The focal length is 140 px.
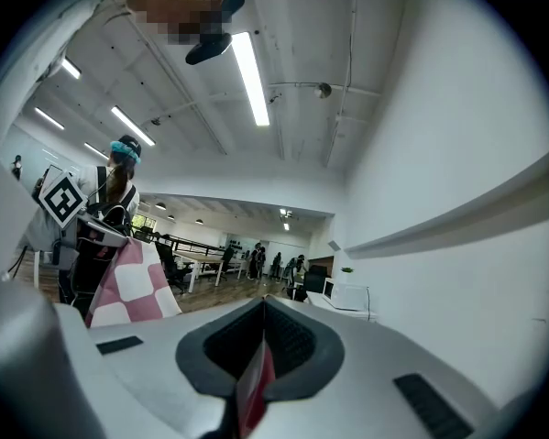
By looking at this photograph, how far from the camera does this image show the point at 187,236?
4.819m

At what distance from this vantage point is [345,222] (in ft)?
7.342

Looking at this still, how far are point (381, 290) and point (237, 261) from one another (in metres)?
4.762

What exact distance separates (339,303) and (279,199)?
6.599ft

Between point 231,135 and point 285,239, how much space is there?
3935 mm

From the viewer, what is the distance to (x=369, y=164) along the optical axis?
1.573 m

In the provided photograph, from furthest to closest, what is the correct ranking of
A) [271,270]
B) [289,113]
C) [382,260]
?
1. [271,270]
2. [289,113]
3. [382,260]

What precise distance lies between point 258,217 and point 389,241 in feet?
15.062

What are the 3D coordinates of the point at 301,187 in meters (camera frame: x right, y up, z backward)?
(0.544, 0.634, -2.656)

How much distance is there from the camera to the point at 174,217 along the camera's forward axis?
199.58 inches

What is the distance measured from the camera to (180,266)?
2352 mm

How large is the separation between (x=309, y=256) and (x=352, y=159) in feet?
12.367

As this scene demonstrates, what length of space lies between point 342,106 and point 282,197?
5.776ft

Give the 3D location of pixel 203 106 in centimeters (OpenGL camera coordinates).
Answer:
(-125.7, 205.3, -190.6)

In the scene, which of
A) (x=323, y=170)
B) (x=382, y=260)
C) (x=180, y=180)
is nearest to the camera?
(x=382, y=260)

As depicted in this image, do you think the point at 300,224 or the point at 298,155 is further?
the point at 300,224

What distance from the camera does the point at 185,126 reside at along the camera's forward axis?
240.4cm

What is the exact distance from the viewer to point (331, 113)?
1759 millimetres

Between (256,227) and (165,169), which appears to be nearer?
(165,169)

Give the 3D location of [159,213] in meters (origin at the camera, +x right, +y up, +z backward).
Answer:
(-5.058, 0.332, -4.968)

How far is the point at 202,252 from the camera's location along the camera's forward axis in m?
4.258

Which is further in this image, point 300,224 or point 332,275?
point 300,224

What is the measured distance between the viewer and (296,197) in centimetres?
260.9
